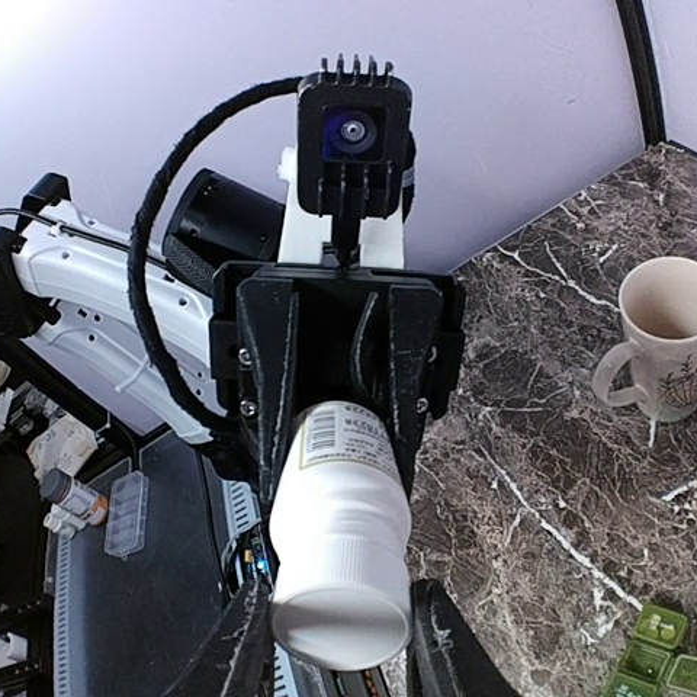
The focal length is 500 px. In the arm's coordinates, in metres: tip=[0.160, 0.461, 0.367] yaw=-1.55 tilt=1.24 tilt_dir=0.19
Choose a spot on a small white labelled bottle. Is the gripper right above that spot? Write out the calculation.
Small white labelled bottle: at (341, 514)
Going straight down, the gripper lands at: (341, 601)
Offset right in the image ≈ 0.004 m
Offset up in the image ≈ 0.016 m
Image right, in the arm's axes = (cos(yaw), sin(yaw)) = (cos(-1.55), sin(-1.55)) = (0.021, -1.000)
Image up, in the arm's axes = (-sin(yaw), cos(yaw)) = (1.000, 0.021)
Move = offset right × image right + offset up × image up = 0.004 × (0.021, -1.000) + 0.016 × (1.000, 0.021) = (0.016, -0.004) m
Goal = tip + move = (0.160, 0.461) + (0.016, -0.004) = (0.176, 0.457) m
Length of the move = √(0.016² + (-0.004)²) = 0.016 m
Lined up (within 0.02 m)? 0.016 < 0.02, so yes
